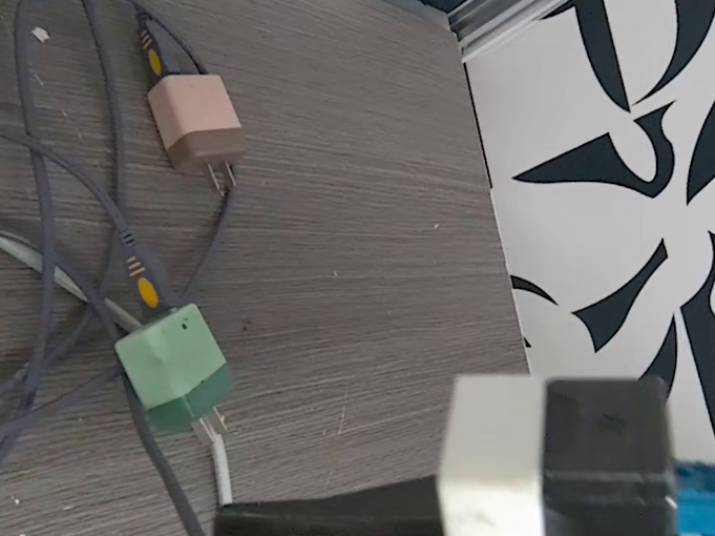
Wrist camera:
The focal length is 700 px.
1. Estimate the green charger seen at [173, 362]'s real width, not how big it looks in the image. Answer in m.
0.044
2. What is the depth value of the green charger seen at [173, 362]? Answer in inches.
13.5
